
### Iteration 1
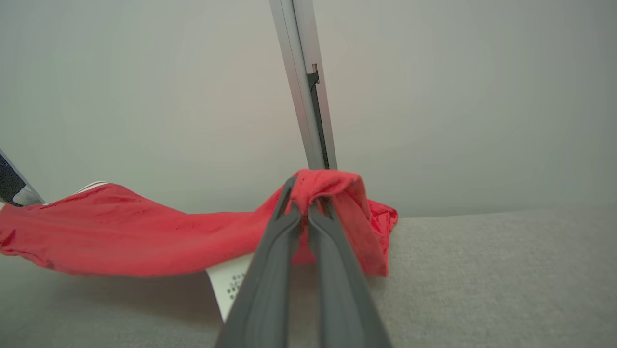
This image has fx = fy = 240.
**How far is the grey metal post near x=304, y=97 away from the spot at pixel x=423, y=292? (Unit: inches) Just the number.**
14.7

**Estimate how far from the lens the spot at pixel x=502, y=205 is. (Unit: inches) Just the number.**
19.4


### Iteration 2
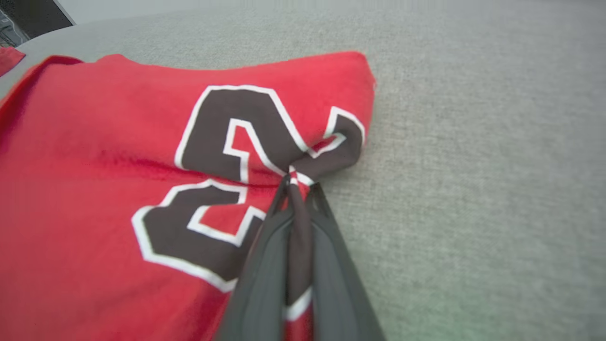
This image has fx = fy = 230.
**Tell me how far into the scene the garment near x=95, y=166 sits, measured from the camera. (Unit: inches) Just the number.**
3.9

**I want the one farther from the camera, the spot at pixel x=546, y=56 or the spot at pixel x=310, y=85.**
spot at pixel x=546, y=56

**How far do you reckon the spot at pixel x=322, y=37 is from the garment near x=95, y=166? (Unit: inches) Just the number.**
6.5


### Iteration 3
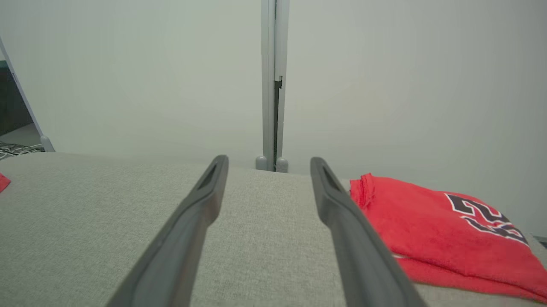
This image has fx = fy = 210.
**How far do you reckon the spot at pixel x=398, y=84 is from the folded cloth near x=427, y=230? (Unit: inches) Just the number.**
16.2

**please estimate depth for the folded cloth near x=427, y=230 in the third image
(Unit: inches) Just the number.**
9.2

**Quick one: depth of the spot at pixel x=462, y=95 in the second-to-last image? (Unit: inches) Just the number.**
4.6

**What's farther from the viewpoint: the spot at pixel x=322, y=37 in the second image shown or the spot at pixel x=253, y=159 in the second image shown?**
spot at pixel x=322, y=37 in the second image shown

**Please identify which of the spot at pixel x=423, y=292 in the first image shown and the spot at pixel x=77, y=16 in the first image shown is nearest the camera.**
spot at pixel x=423, y=292 in the first image shown

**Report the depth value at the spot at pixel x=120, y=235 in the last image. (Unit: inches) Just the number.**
9.8

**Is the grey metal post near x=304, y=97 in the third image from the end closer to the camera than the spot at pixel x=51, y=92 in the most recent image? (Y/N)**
Y

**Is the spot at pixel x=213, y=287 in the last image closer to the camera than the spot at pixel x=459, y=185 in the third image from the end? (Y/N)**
Y

